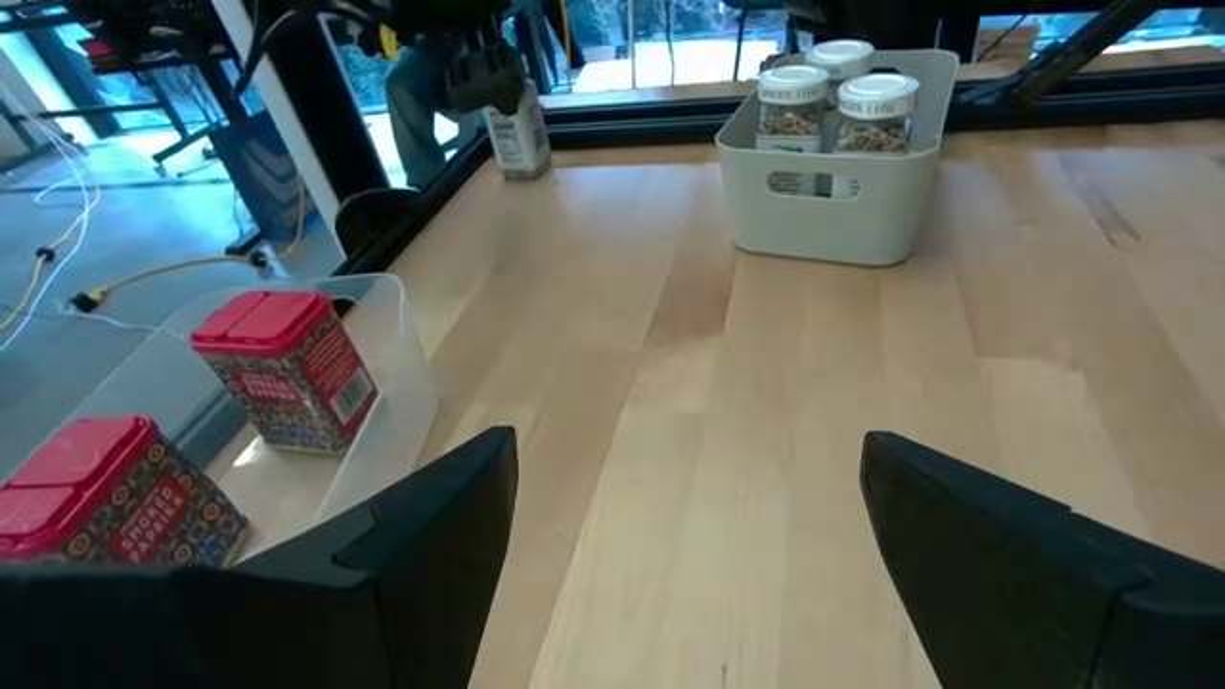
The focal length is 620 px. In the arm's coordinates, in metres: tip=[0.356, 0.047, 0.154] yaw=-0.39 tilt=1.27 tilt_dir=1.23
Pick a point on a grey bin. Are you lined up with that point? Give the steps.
Grey bin: at (835, 171)
Where the gripper would land if lowered straight down: below the picture
Gap right in the picture ≈ 0.110 m
Gap up in the picture ≈ 0.286 m
Picture right, in the arm's axes = (cos(yaw), sin(yaw)) = (cos(-0.39), sin(-0.39)) = (0.925, -0.380)
Picture up, in the arm's axes = (-sin(yaw), cos(yaw)) = (0.380, 0.925)
Move = gap right × picture right + gap up × picture up = 0.110 × (0.925, -0.380) + 0.286 × (0.380, 0.925) = (0.210, 0.223) m
Target = tip + move = (0.356, 0.047) + (0.210, 0.223) = (0.566, 0.270) m
Length of the move = √(0.210² + 0.223²) = 0.306 m
Lined up (within 0.02 m)? 0.306 ≥ 0.02, so no
